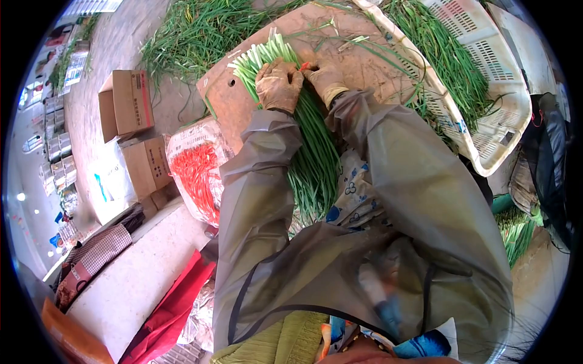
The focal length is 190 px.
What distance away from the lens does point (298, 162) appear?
42.9 cm

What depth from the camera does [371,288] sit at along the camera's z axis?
179mm

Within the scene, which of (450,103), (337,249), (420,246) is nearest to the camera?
(420,246)

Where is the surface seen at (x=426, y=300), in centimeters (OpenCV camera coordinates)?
(12.1, 10.6, 11.2)

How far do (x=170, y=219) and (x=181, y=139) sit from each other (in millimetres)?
384

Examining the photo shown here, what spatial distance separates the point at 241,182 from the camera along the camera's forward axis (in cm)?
30.3

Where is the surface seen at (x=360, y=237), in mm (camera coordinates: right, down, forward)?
(111, 88, 285)

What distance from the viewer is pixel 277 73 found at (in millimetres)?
311

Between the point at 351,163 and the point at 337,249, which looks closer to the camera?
the point at 337,249

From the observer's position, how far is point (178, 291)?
0.629 m

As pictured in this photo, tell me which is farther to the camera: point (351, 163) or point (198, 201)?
point (198, 201)

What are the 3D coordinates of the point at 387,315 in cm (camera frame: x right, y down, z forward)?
(9.5, 13.3, 13.6)

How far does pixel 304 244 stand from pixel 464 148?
1.694 feet

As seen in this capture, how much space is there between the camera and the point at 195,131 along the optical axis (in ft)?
2.208

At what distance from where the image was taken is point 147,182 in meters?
0.825

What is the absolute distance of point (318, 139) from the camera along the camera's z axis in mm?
385

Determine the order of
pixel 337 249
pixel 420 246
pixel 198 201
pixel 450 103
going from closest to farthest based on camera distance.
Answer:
pixel 420 246 < pixel 337 249 < pixel 450 103 < pixel 198 201

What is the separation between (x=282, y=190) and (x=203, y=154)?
0.469m

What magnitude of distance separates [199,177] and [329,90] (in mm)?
612

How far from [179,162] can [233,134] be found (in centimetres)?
37.0

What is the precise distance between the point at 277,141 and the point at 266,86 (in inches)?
4.66

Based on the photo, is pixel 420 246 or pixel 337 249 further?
pixel 337 249

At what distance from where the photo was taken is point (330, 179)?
1.369 feet
